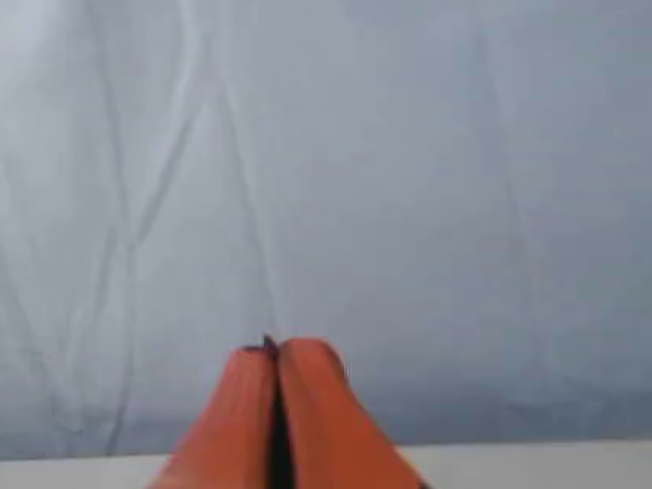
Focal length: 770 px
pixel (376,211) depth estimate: 0.73 metres.
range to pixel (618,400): 0.73 metres.
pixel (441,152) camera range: 0.70 metres.
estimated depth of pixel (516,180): 0.70 metres.
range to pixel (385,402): 0.77 metres.
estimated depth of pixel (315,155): 0.72 metres.
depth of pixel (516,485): 0.63 metres.
